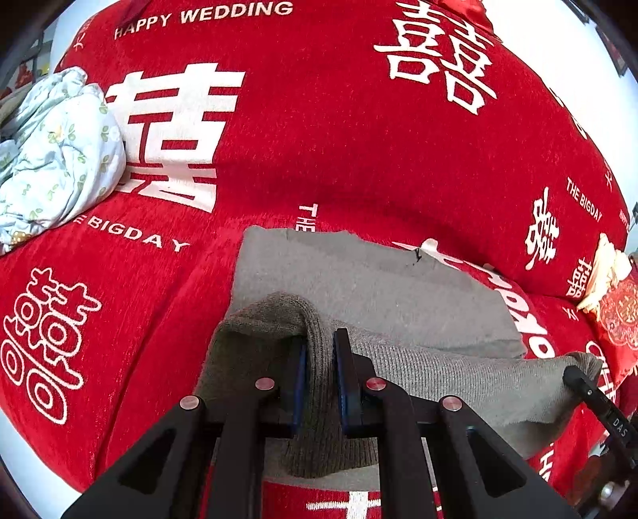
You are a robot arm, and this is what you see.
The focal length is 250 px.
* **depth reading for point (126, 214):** 30.6 centimeters
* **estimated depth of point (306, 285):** 27.1 centimeters
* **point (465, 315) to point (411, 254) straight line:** 15.0 centimeters
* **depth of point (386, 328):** 25.5 centimeters
